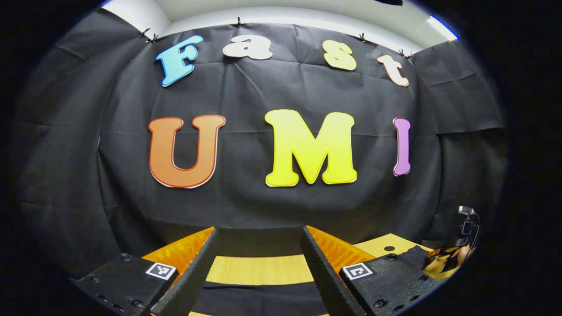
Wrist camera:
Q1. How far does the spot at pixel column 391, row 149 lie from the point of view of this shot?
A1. approximately 645 mm

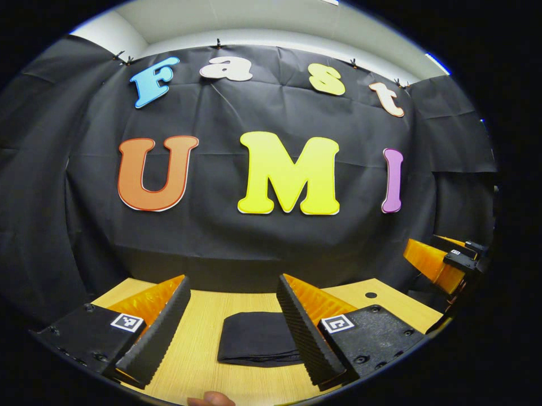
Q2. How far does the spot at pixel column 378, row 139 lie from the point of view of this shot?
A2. approximately 660 mm

